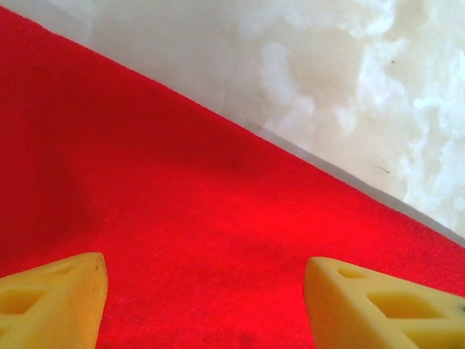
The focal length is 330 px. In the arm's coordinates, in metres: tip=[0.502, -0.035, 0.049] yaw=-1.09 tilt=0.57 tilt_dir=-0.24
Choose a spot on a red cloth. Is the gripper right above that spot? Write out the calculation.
Red cloth: pixel (70, 155)
Where the gripper would land: (175, 242)
Error right in the picture ≈ -0.034 m
Error up in the picture ≈ 0.031 m
Picture right, in the arm's axes = (cos(yaw), sin(yaw)) = (cos(-1.09), sin(-1.09)) = (0.462, -0.887)
Picture up, in the arm's axes = (-sin(yaw), cos(yaw)) = (0.887, 0.462)
Move = error right × picture right + error up × picture up = -0.034 × (0.462, -0.887) + 0.031 × (0.887, 0.462) = (0.012, 0.044) m
Goal = tip + move = (0.502, -0.035) + (0.012, 0.044) = (0.514, 0.009) m
Length of the move = √(0.012² + 0.044²) = 0.046 m
Lined up (within 0.02 m)? 0.046 ≥ 0.02, so no
